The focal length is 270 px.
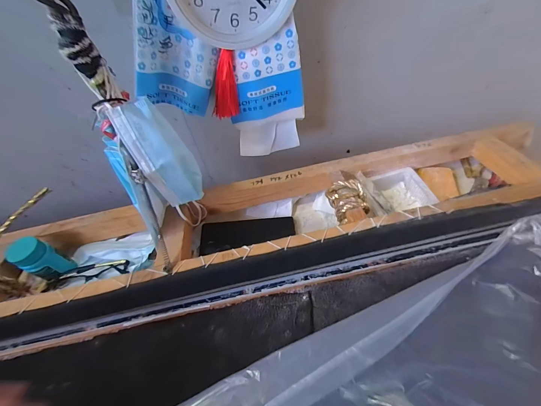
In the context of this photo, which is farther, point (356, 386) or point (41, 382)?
point (41, 382)

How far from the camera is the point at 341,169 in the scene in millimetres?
471

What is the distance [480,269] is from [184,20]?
0.518 m

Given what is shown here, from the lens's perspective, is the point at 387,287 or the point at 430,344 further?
the point at 387,287

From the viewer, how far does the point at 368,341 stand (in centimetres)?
35.3

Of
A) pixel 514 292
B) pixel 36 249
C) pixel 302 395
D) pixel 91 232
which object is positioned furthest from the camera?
pixel 91 232

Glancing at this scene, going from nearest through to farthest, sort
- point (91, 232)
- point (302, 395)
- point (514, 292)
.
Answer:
point (302, 395) → point (514, 292) → point (91, 232)

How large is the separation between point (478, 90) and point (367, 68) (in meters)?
0.324

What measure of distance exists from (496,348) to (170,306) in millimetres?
422

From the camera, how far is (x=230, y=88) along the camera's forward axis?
0.401 meters

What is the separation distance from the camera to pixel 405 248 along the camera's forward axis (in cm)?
41.3

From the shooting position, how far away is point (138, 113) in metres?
0.313

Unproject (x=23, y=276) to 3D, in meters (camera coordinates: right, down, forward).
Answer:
(-0.402, 0.120, 0.446)

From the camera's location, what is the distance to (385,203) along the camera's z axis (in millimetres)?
467

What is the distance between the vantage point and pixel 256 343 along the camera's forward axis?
0.372 m

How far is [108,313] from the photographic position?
37.5cm

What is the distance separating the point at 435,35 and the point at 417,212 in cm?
39.9

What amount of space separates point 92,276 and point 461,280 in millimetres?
557

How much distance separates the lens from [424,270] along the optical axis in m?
0.406

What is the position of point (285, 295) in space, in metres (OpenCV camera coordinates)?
(0.022, 0.138, 0.406)

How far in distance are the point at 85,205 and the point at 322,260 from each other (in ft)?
1.627

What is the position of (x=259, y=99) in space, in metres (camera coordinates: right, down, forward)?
(-0.017, -0.159, 0.422)
